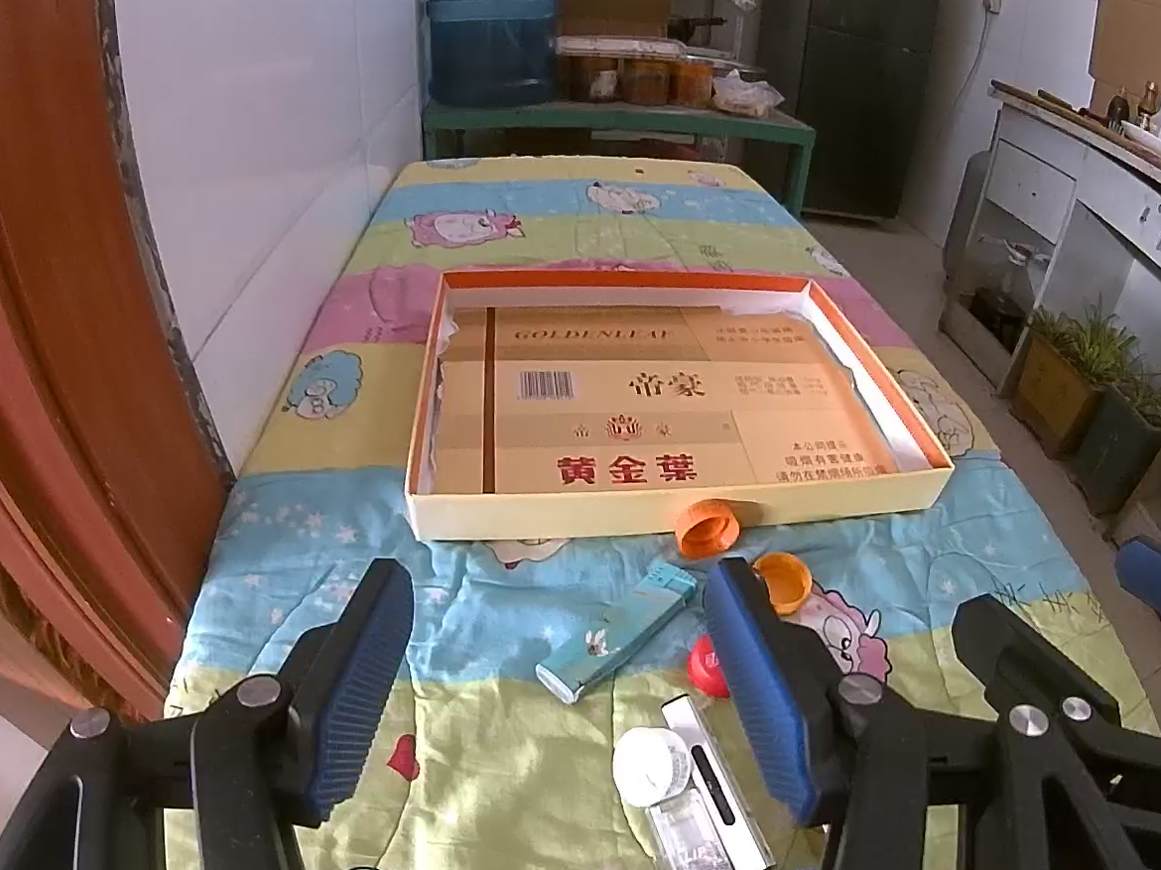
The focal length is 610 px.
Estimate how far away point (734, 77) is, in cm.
110.5
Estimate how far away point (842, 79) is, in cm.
179.6
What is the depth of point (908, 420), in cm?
33.9
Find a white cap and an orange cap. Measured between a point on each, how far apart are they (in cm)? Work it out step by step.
White cap: pixel (648, 754), depth ≈ 19.2 cm
Orange cap: pixel (709, 526), depth ≈ 29.1 cm
Gap in the image plane ≈ 7.8 cm
Depth gap = 29.1 − 19.2 = 9.9 cm
Total distance = √(gap in the image plane² + depth gap²) = √(7.8² + 9.9²) = 12.6 cm
